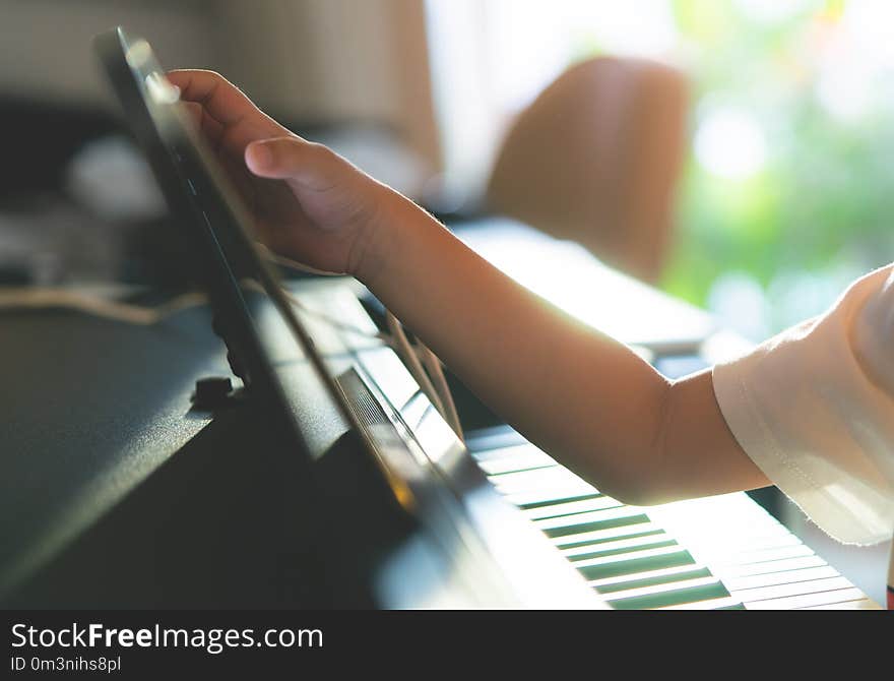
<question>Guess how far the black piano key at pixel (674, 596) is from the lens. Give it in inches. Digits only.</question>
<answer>32.8</answer>
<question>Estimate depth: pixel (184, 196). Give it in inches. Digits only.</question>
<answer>32.1</answer>
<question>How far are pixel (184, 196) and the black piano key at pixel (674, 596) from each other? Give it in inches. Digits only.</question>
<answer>13.5</answer>
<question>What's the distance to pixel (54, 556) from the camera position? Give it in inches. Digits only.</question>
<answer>29.4</answer>
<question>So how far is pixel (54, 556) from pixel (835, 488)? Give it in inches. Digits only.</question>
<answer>19.0</answer>
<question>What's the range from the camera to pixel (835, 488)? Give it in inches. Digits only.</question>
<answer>37.5</answer>
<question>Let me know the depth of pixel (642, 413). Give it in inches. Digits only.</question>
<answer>37.8</answer>
